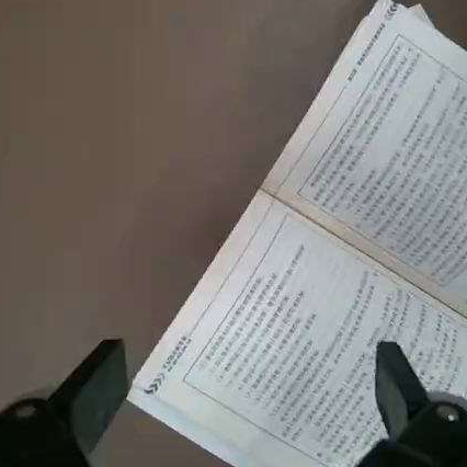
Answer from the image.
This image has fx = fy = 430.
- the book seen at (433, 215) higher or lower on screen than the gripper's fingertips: higher
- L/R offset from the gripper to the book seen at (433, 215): 0.109 m to the right
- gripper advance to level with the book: 0.127 m
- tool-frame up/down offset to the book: 0.031 m up
